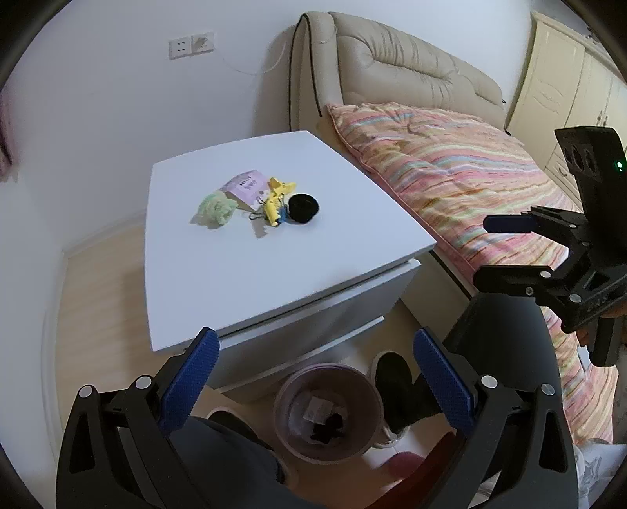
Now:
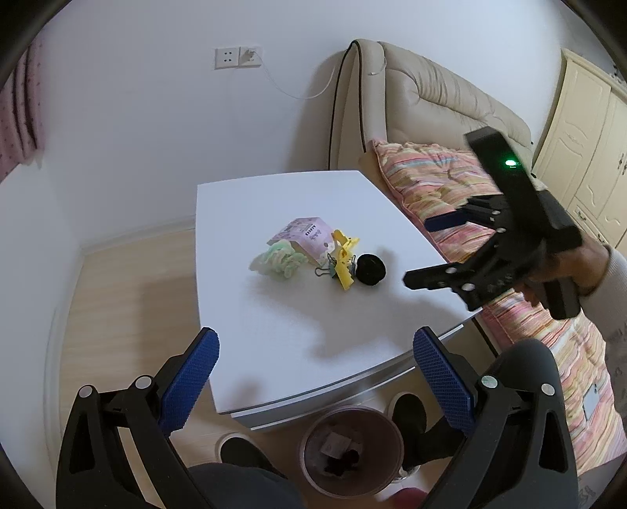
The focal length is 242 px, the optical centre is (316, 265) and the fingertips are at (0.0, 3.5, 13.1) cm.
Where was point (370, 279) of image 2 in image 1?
[302, 217]
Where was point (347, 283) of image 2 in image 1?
[274, 218]
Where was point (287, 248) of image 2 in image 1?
[220, 196]
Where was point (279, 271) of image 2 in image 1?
[214, 219]
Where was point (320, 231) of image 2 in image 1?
[256, 181]
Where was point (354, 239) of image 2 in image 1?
[289, 184]
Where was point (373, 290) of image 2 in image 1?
[306, 227]
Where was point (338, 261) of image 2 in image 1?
[267, 201]
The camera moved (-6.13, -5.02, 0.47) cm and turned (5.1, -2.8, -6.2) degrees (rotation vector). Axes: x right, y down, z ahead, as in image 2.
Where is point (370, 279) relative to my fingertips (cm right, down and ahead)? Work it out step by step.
In image 1: (302, 217)
Lens distortion: small
With the camera's turn undone = (302, 217) rotated by (-5.1, 2.8, 6.2) degrees = (318, 238)
Shift in x = 318 − 370 = -52 px
Pixels from centre = 318 − 316 = 2 px
Depth = (focal length × move right − pixels from centre × move ahead) ÷ shift = (242 × (-6.13) − 2 × 0.47) ÷ (-52) = (-1483.46 − 0.94) ÷ (-52) = -1484.4 ÷ (-52) = 28.5 cm
Right of the camera = (x − centre x) × depth ÷ focal length = (370 − 316) × 28.5 ÷ 242 = 6.4 cm
Down from the camera = (y − centre y) × depth ÷ focal length = (279 − 265) × 28.5 ÷ 242 = 1.6 cm
From the fingertips = (right, down, depth) − fingertips = (6.4, 1.6, 28.5) − (0.0, 3.5, 13.1) = (6.4, -1.9, 15.4) cm
If I closed now, would that point be between the fingertips? no
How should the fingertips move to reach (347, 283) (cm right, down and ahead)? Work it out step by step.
In image 1: (274, 218)
Lens distortion: small
With the camera's turn undone = (274, 218) rotated by (-5.1, 2.8, 6.2) degrees = (291, 237)
Shift in x = 291 − 347 = -56 px
Pixels from centre = 291 − 316 = -25 px
Depth = (focal length × move right − pixels from centre × move ahead) ÷ shift = (242 × (-6.13) − (-25) × 0.47) ÷ (-56) = (-1483.46 − (-11.75)) ÷ (-56) = -1471.71 ÷ (-56) = 26.3 cm
Right of the camera = (x − centre x) × depth ÷ focal length = (347 − 316) × 26.3 ÷ 242 = 3.4 cm
Down from the camera = (y − centre y) × depth ÷ focal length = (283 − 265) × 26.3 ÷ 242 = 2.0 cm
From the fingertips = (right, down, depth) − fingertips = (3.4, 2.0, 26.3) − (0.0, 3.5, 13.1) = (3.4, -1.5, 13.2) cm
If I closed now, would that point be between the fingertips? no
